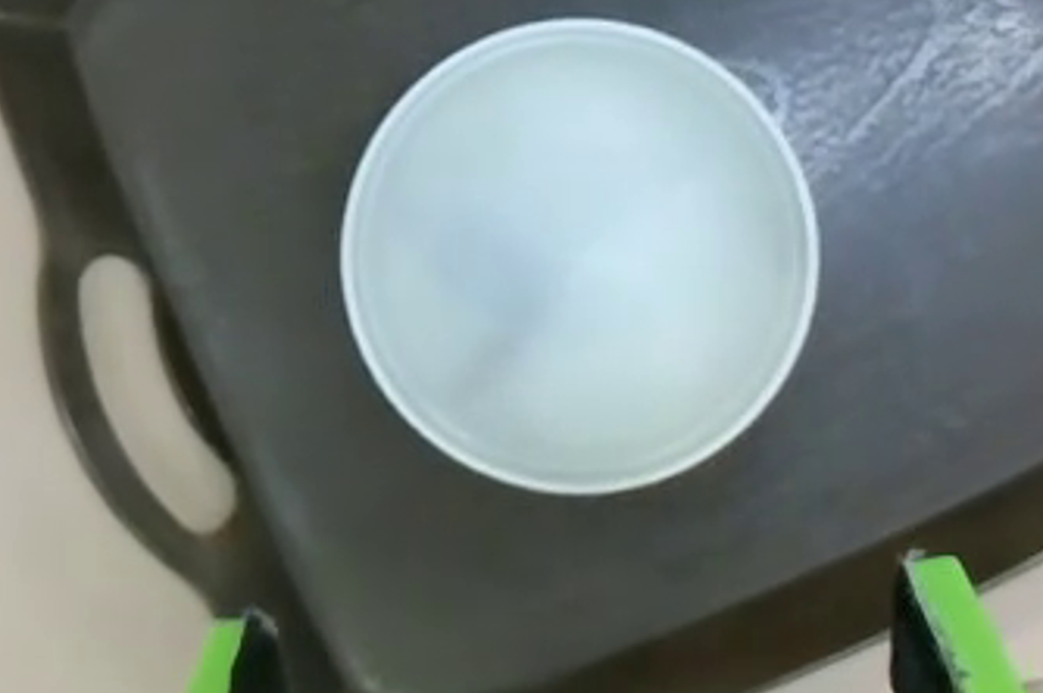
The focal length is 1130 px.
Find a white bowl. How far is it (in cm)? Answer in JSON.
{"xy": [579, 232], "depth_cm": 30.3}
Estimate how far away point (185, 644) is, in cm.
31.6
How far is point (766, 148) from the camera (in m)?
0.29
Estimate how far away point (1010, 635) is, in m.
0.34
